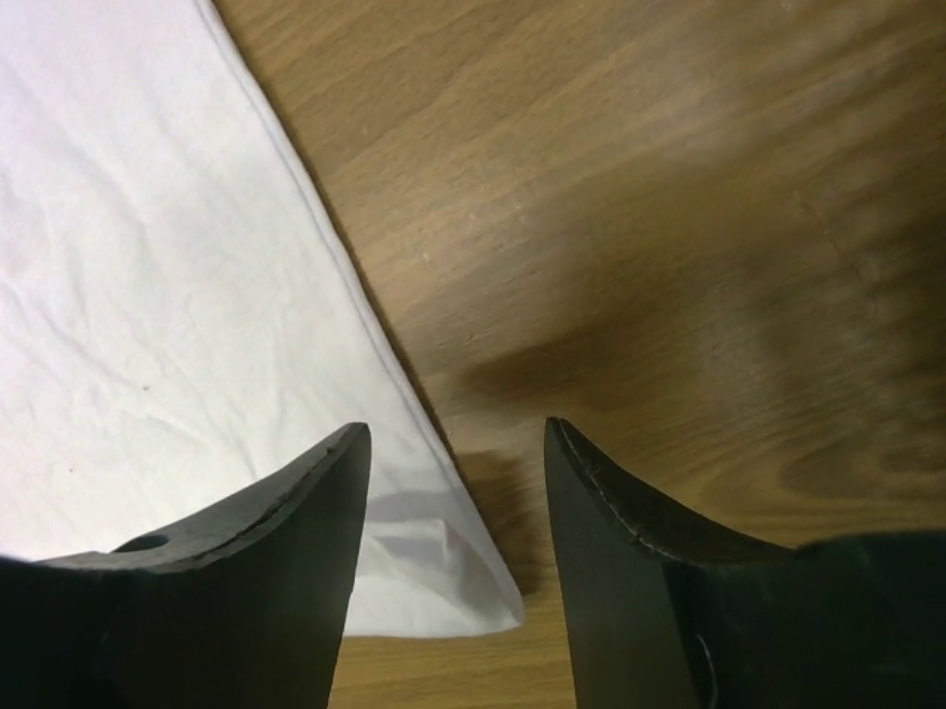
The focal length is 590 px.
Approach-axis distance from fingertips to the white cloth seen at (192,336), please. Give it in cm. Number only. 5.0
Operator check: the white cloth seen at (192,336) left or right of TCP? left
